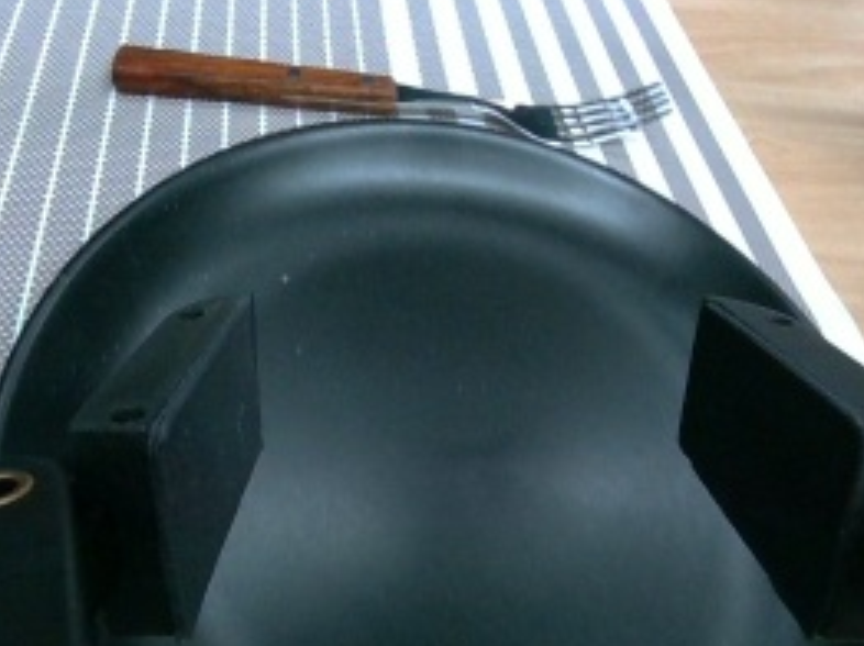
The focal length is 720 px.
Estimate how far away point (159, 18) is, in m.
0.276
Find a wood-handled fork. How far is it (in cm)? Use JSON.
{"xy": [153, 70], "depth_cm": 24.3}
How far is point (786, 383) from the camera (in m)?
0.082
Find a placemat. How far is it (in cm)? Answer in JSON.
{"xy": [469, 21], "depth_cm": 31.4}
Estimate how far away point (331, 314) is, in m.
0.199
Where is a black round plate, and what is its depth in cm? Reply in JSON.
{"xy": [489, 561], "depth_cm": 16.7}
